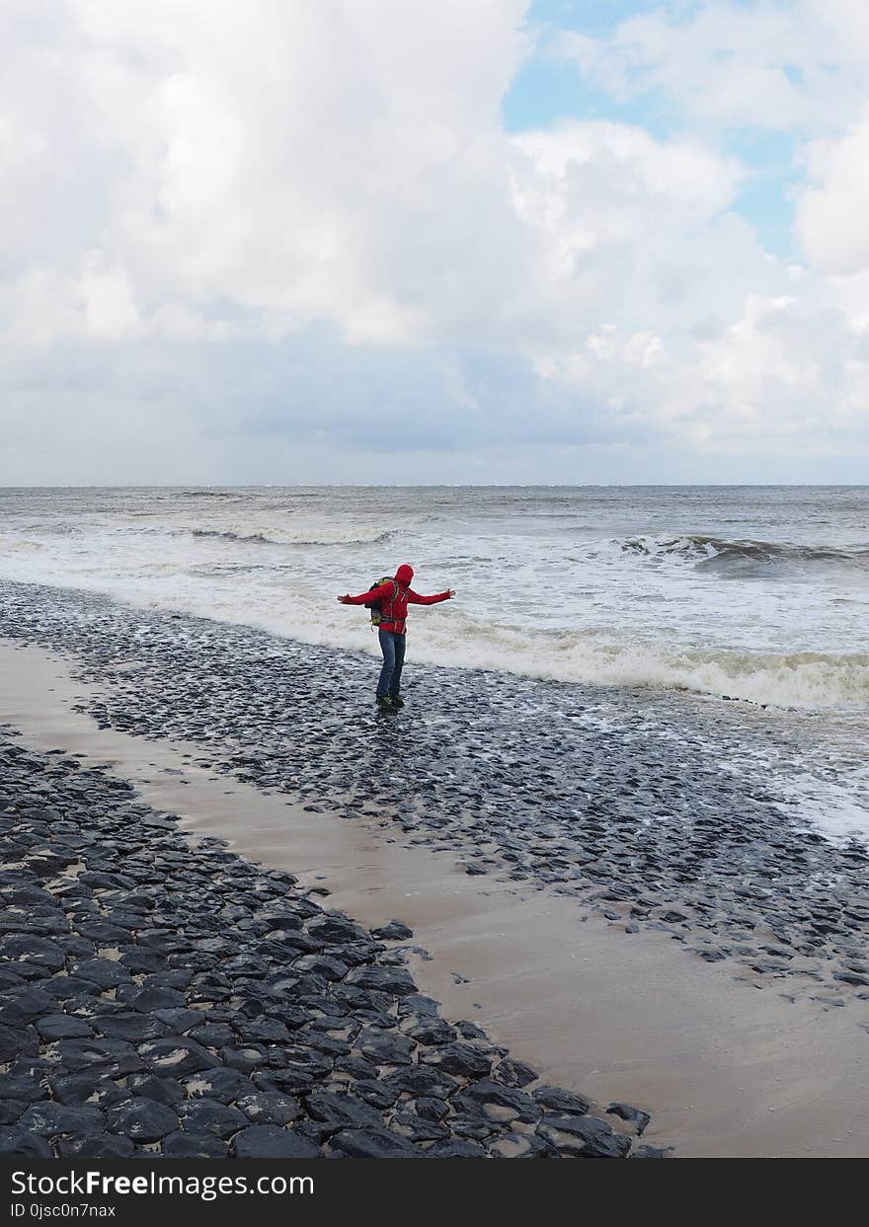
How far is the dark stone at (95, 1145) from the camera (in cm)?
348.0
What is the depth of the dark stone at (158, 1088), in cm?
386.3
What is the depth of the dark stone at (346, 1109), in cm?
388.1
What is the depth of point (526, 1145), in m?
3.785
